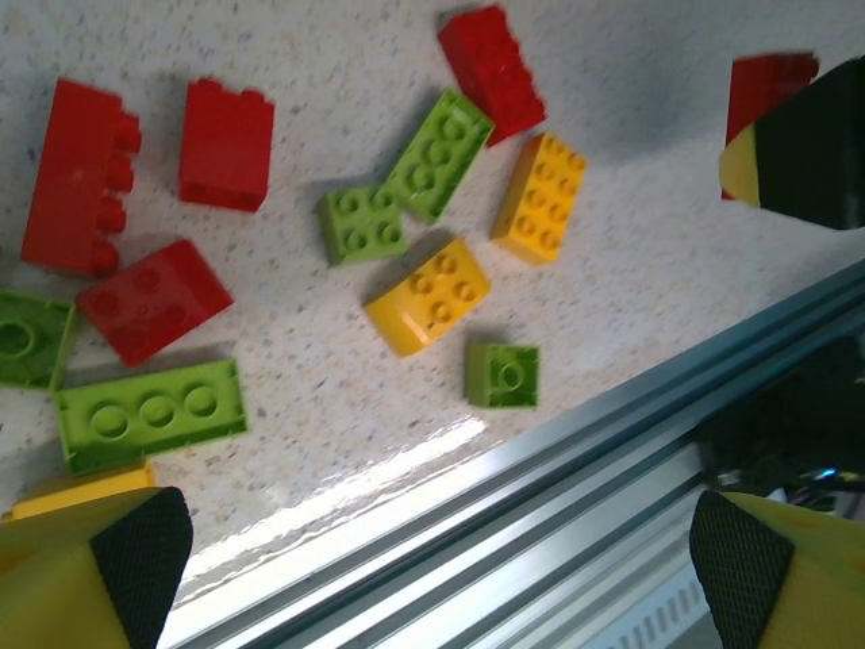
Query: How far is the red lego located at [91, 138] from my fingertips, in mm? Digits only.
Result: 175
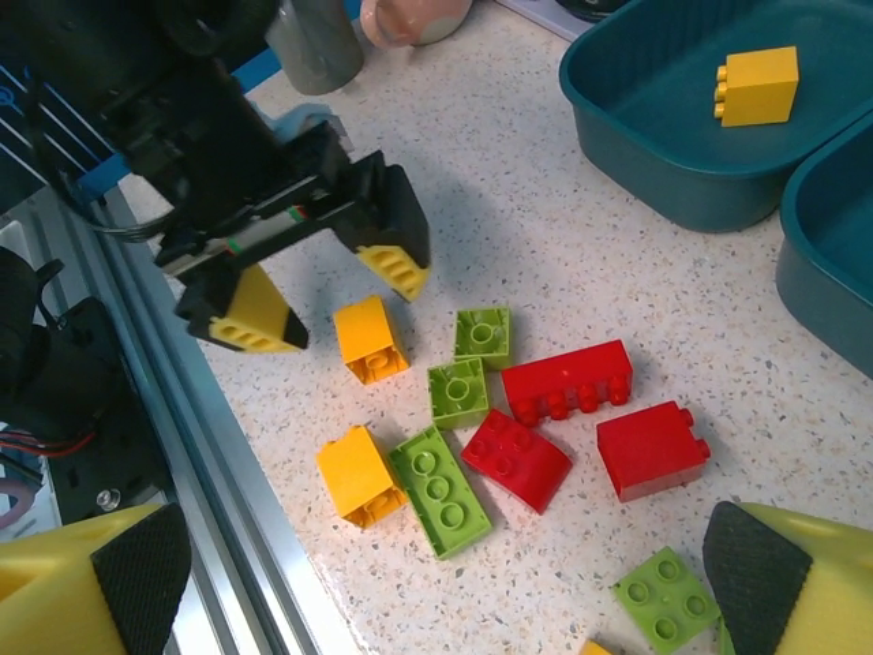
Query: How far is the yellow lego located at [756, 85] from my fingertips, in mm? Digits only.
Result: 356
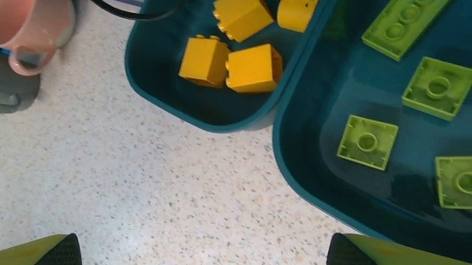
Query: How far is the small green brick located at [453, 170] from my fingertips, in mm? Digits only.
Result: 196
